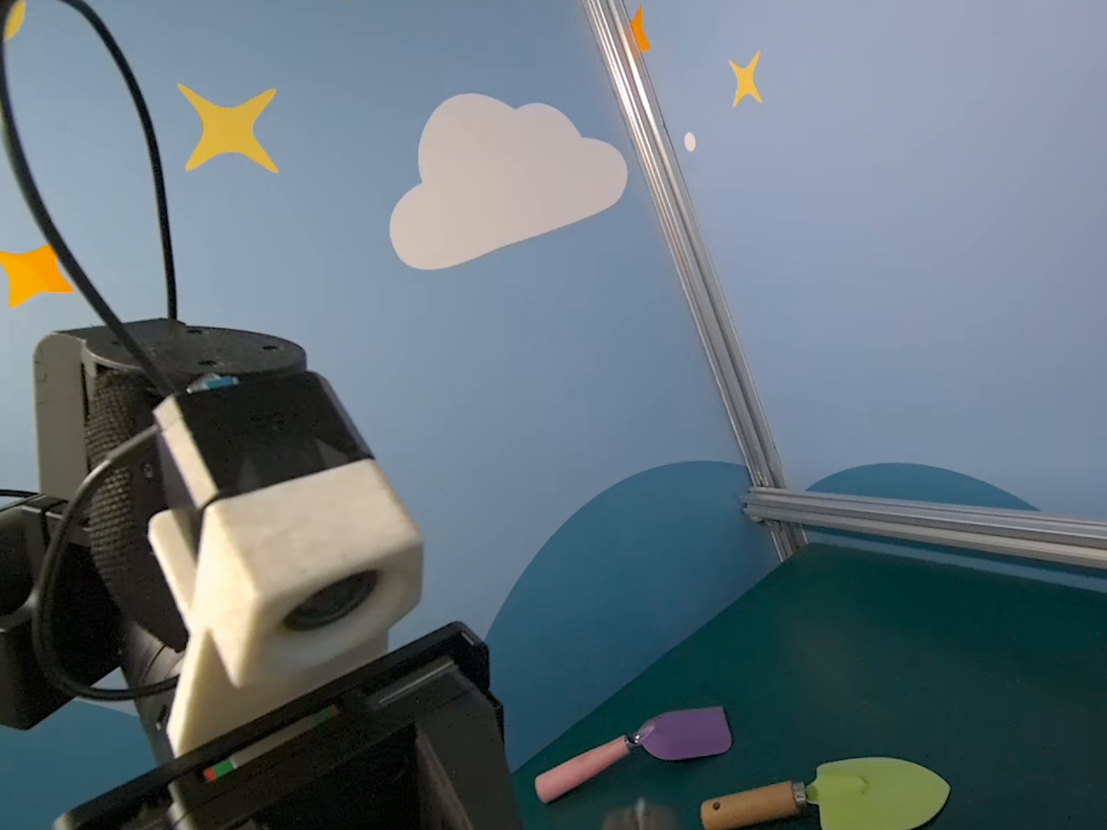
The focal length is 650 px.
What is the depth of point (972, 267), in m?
0.585
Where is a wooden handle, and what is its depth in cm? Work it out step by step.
Location: (756, 805)
Endpoints: (702, 819), (798, 796)
Span in the image = √((798 − 702)² + (819 − 796)²) = 99 px
True span ≈ 8.0 cm
Depth = focal length × true span ÷ span in the image = 650 × 8.0 ÷ 99 = 52.5 cm
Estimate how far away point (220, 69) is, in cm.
62.3
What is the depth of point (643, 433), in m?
0.857
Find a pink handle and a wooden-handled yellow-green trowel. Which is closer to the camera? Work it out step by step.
Pink handle: at (571, 773), depth ≈ 64.6 cm
Wooden-handled yellow-green trowel: at (878, 794), depth ≈ 48.6 cm
Compare the depths: 48.6 < 64.6
Closer to the camera: wooden-handled yellow-green trowel
